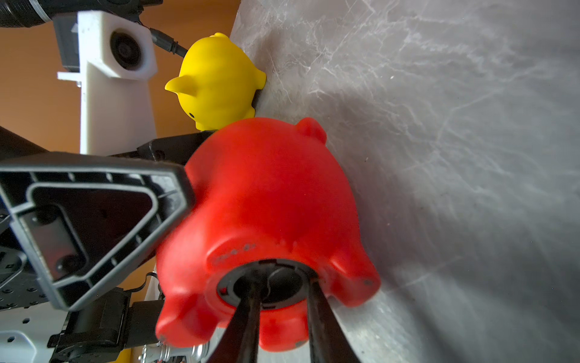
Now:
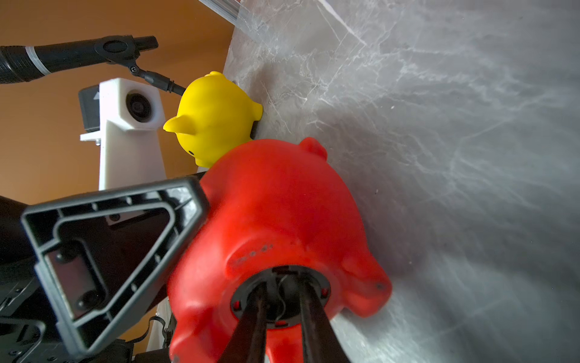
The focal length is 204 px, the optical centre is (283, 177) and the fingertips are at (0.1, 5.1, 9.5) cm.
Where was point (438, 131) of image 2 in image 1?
[431, 101]
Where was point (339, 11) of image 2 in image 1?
out of view
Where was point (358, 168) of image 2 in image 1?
[352, 136]
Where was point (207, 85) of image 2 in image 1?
[211, 47]
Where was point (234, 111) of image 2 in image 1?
[237, 78]
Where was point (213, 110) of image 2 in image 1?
[216, 74]
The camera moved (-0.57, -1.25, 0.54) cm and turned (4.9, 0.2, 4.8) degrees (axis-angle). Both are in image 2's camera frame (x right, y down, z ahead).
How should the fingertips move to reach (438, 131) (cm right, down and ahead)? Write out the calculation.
Same point in image 1: (431, 101)
Lens distortion: small, but non-square pixels can throw off triangulation
Estimated depth: about 10.9 cm
Right of the camera: about 8.3 cm
Down from the camera: about -2.3 cm
From the fingertips = (right, down, depth) - fingertips = (8.3, -2.3, 10.9) - (0.1, 5.1, 9.5) = (8.2, -7.4, 1.4) cm
Between the fingers? no
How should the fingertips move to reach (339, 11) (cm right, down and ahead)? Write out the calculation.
Same point in image 1: out of view, so can't triangulate
Estimated depth: about 20.0 cm
Right of the camera: about 5.6 cm
Down from the camera: about -15.1 cm
From the fingertips = (right, down, depth) - fingertips = (5.6, -15.1, 20.0) - (0.1, 5.1, 9.5) = (5.5, -20.2, 10.5) cm
Between the fingers? no
